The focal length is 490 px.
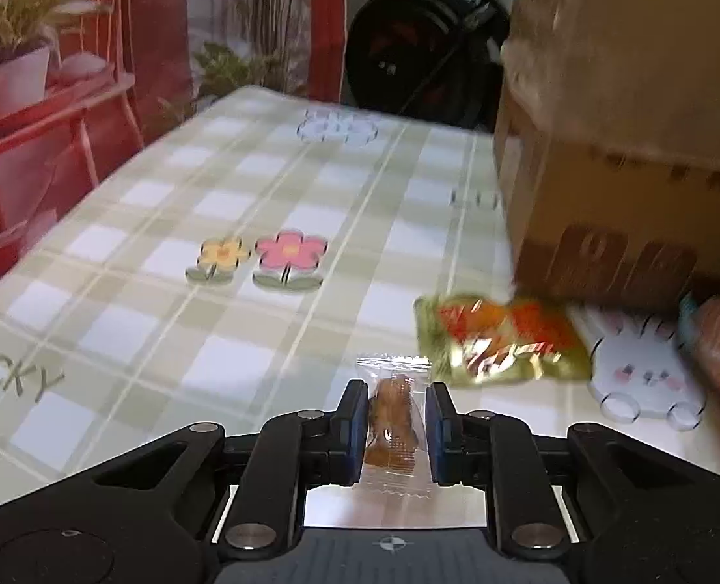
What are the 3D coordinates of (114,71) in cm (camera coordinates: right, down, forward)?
(-42.4, -36.7, 69.0)

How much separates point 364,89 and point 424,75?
9.50 inches

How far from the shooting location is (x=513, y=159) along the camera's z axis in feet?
0.966

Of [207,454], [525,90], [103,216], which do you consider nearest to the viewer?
[207,454]

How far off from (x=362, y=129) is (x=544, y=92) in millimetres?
245

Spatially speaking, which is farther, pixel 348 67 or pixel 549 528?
pixel 348 67

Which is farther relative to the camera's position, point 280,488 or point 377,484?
point 377,484

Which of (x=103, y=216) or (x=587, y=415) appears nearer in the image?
(x=587, y=415)

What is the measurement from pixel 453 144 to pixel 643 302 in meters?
0.231

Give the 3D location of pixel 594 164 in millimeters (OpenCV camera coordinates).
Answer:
(108, -60, 202)

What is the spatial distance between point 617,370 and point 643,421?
0.110 ft

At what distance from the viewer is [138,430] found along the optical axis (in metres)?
0.196

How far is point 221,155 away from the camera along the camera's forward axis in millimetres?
385

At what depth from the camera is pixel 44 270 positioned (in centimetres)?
27.0

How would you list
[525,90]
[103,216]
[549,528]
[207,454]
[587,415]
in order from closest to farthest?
[549,528], [207,454], [587,415], [525,90], [103,216]

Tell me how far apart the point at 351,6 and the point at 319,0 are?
536mm

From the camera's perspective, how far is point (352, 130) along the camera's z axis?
42.6cm

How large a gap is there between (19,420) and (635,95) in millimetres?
324

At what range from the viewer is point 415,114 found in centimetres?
131.7

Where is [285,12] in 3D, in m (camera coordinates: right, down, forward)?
(-0.163, -0.569, 0.873)

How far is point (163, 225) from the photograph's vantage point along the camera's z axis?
309 mm

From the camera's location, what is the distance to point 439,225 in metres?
0.317

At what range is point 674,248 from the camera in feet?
0.721
